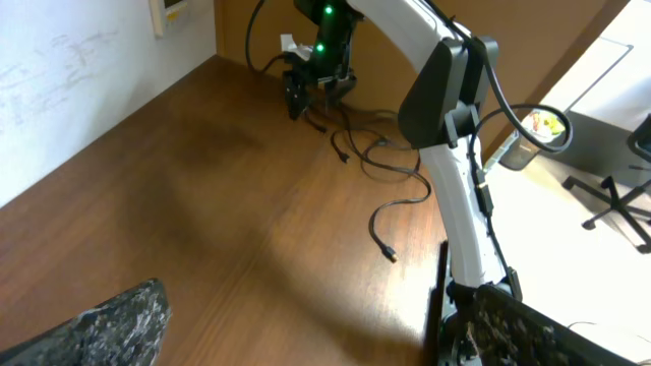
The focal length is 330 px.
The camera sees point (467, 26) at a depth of 71.8 cm.
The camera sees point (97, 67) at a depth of 61.6 cm.
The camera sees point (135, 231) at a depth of 56.3 cm.
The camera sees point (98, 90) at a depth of 63.8 cm.
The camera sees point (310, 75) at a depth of 55.4 cm.
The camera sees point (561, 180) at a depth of 246.5 cm.
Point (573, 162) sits 258.0 cm from the camera.
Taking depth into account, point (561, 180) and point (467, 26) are 230.4 cm apart.
